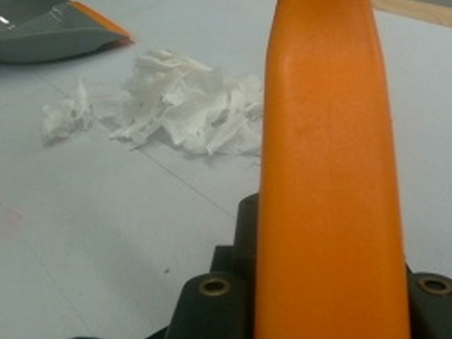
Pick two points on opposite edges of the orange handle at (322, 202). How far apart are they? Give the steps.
True size ≈ 2.5 cm
Opposite edges: (261, 202), (398, 202)
Apparent size = 398 - 261 = 137 px
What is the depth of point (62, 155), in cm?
28.2
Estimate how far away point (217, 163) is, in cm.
26.2
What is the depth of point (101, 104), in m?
0.327
